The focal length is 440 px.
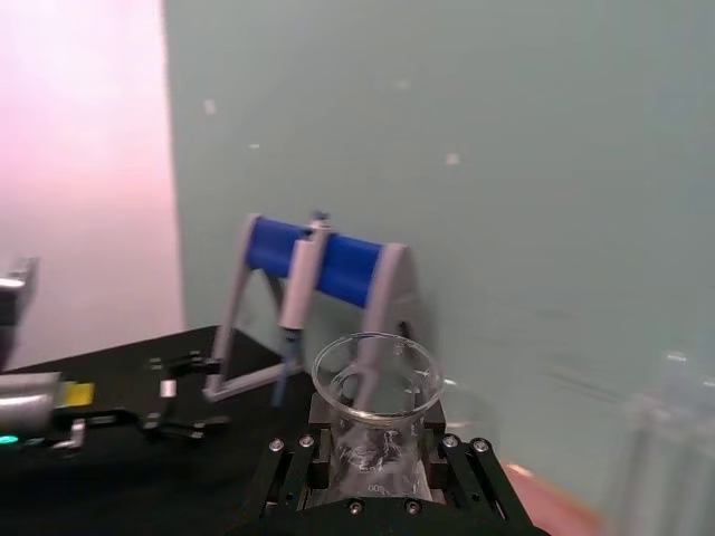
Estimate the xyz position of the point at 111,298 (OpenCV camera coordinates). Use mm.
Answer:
(-582, 73, 1046)

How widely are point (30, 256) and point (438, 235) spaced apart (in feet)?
2.933

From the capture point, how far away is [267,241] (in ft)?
1.971

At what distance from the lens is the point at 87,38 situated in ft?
2.928

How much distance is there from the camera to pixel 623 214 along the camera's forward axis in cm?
36.1

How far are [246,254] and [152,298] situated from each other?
1.979 ft

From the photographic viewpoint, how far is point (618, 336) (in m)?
0.377

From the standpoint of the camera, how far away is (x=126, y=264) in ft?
3.437

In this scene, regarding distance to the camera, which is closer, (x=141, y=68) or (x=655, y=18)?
(x=655, y=18)

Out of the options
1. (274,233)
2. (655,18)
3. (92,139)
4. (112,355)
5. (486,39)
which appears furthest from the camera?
(92,139)

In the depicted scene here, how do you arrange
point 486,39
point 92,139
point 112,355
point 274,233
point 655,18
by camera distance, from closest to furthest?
point 655,18
point 486,39
point 274,233
point 112,355
point 92,139

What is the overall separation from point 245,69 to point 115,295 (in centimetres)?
63.3

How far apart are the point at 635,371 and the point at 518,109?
25.6 cm

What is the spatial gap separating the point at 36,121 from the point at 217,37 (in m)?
0.413

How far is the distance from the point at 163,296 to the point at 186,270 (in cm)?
9.7

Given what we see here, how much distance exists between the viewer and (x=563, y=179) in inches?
15.47

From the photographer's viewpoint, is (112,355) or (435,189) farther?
(112,355)

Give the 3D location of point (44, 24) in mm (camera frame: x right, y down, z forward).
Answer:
(-603, -475, 848)

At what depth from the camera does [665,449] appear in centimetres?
35.7

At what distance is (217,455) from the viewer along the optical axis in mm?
528

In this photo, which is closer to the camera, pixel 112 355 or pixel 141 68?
pixel 112 355

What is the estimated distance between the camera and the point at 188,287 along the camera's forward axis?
109.9cm

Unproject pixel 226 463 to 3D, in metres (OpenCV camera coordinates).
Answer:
(-0.151, 0.230, 0.513)
